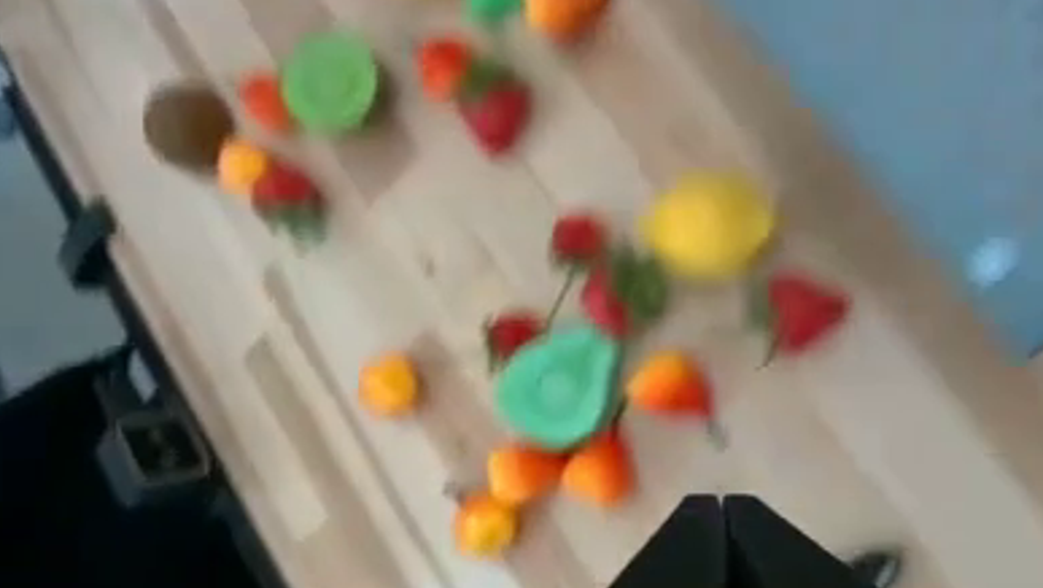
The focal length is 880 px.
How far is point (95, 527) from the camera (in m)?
0.526
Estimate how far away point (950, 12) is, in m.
0.204
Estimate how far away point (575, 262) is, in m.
0.405
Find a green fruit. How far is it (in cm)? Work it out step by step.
Pixel: (564, 368)
Endpoints: (557, 330), (557, 449)
Apparent size = 449 - 330 = 119 px
True size ≈ 5.3 cm
Depth = focal length * true size / apparent size = 880 * 5.3 / 119 = 39.2 cm
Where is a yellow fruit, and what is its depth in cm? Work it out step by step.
Pixel: (707, 227)
Endpoints: (669, 267), (752, 183)
Apparent size = sqrt((752 - 669)^2 + (267 - 183)^2) = 118 px
True size ≈ 4.7 cm
Depth = focal length * true size / apparent size = 880 * 4.7 / 118 = 35.1 cm
